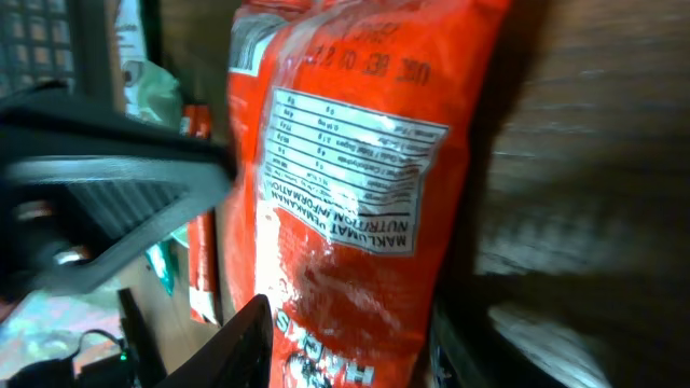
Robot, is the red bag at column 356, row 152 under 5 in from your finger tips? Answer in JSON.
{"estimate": true}
